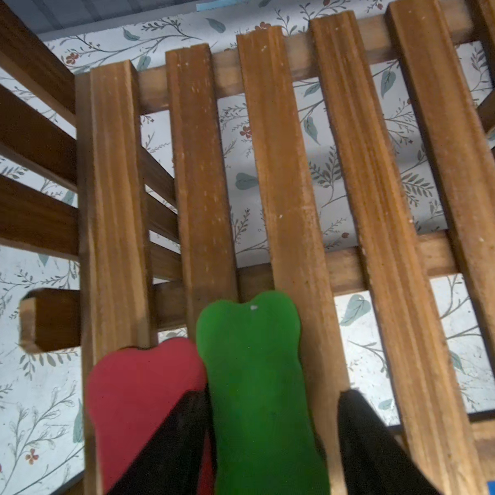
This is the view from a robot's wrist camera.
Question: Before approaching the red eraser at x=138, y=385, how far must I move horizontally and vertically to be lined up?
Answer: 4.6 cm to the left; 0.3 cm up

Question: teleop check: sideways distance from claw to the green eraser at x=249, y=364?
Answer: 0.7 cm to the left

Question: What vertical jog, in the end effector's frame, puts the fingertips in line with the green eraser at x=249, y=364?
Answer: 1.0 cm up

Question: How far must I push the gripper forward so the fingertips line up with the green eraser at x=249, y=364?
Answer: 0.8 cm

